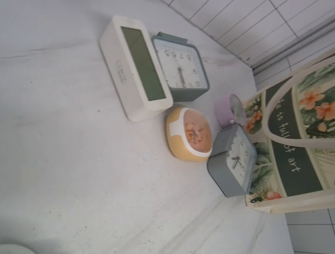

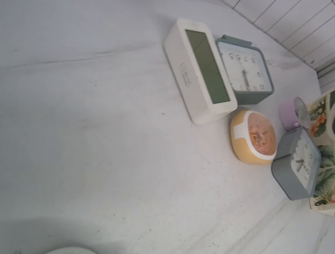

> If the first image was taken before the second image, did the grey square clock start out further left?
yes
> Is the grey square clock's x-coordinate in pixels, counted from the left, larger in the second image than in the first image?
yes
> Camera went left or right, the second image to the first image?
right
